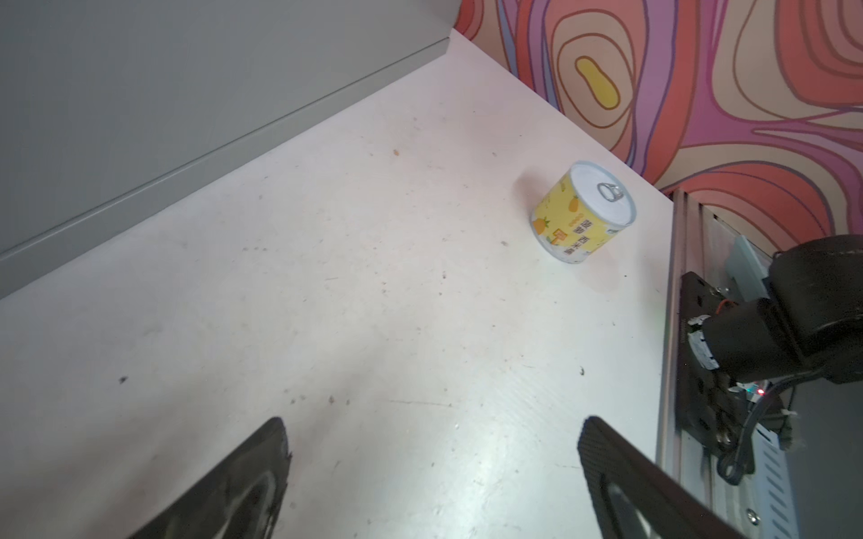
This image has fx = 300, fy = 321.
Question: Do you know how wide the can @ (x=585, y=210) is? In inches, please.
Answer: About 2.7 in.

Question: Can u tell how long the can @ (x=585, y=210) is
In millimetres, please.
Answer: About 98 mm.

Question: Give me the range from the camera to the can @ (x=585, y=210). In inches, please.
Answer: About 10.4 in.

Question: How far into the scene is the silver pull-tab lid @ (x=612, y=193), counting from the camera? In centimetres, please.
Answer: About 29.1 cm.

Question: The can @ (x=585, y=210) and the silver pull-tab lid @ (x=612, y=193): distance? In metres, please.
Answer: About 0.051 m.

